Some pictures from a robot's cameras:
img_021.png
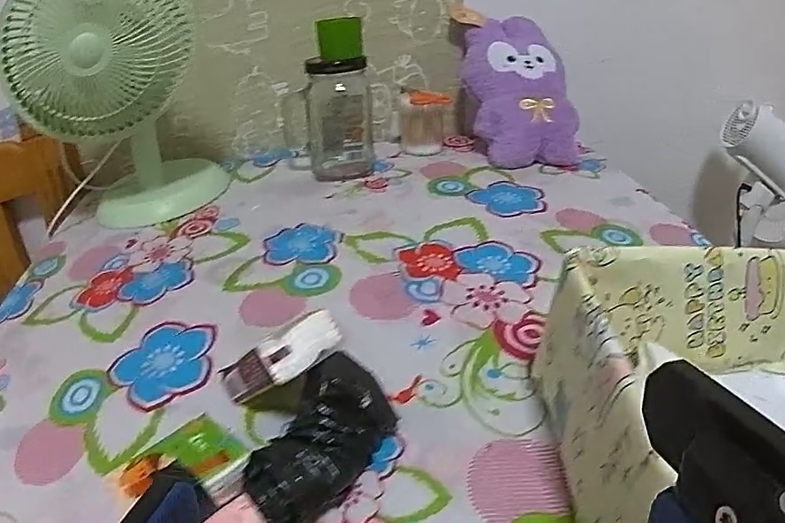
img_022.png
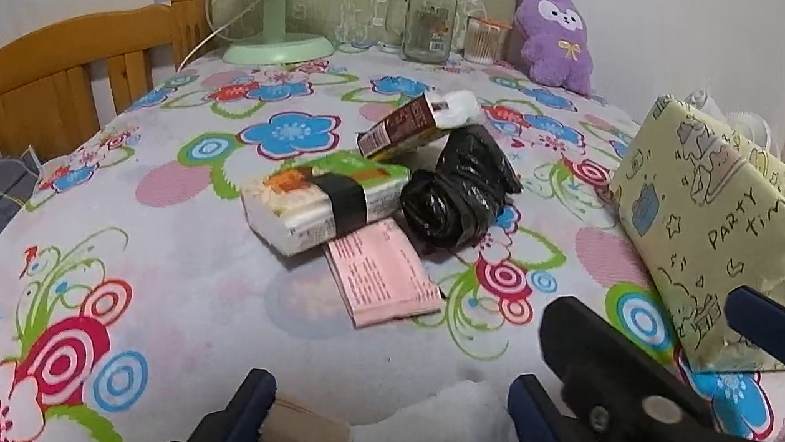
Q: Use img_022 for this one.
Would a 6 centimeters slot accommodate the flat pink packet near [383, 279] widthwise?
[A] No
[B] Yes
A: B
